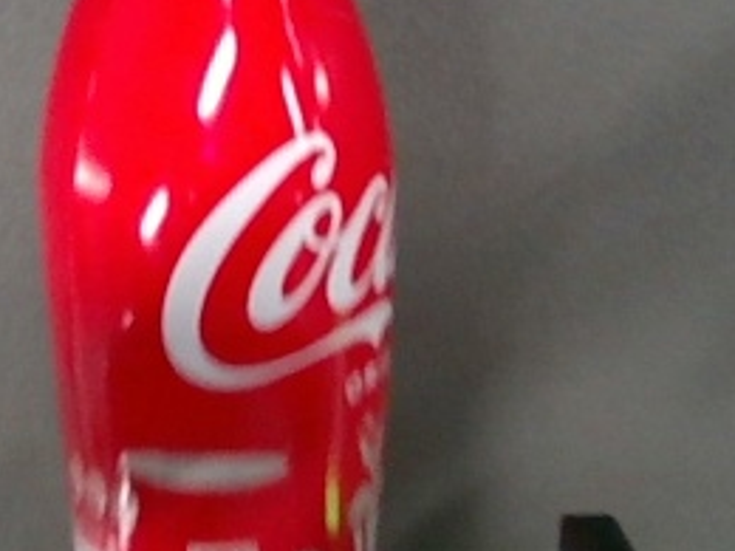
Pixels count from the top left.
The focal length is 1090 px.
Is the bottle @ (227, 216) farther from the camera than the surface at (360, 487)? (Y/N)

N

For the log: distance between the bottle @ (227, 216) and the surface at (360, 487)?

4.5 cm

Which is the more faraway one, the surface at (470, 399) or the surface at (204, 529)?

the surface at (470, 399)

Checking: how far is the surface at (507, 18) from my camera right now?

17.5 cm

Camera distance of the surface at (696, 46)?

17.8 cm

Distance of the surface at (473, 337) from the lens?

19.3 cm

